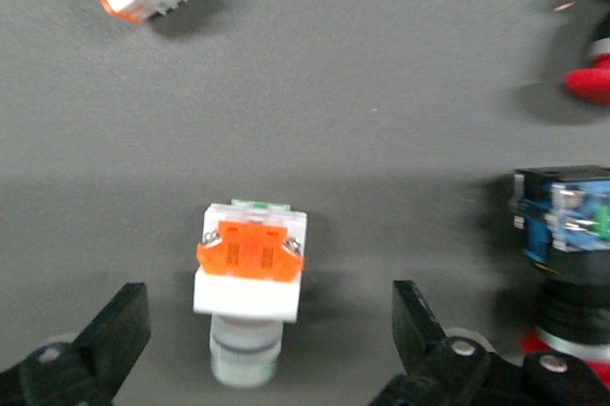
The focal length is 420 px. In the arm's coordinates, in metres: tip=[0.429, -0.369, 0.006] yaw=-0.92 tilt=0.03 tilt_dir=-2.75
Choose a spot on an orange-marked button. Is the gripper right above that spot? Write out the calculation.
Orange-marked button: pixel (249, 286)
Where the gripper would land: (271, 309)
Offset right in the image ≈ -0.005 m
Offset up in the image ≈ 0.018 m
Image right, in the arm's axes = (cos(yaw), sin(yaw)) = (cos(-0.92), sin(-0.92)) = (0.606, -0.796)
Image up, in the arm's axes = (-sin(yaw), cos(yaw)) = (0.796, 0.606)
Move = offset right × image right + offset up × image up = -0.005 × (0.606, -0.796) + 0.018 × (0.796, 0.606) = (0.011, 0.015) m
Goal = tip + move = (0.429, -0.369) + (0.011, 0.015) = (0.440, -0.354) m
Distance to move = √(0.011² + 0.015²) = 0.019 m
Lined up (within 0.02 m)? 0.019 < 0.02, so yes
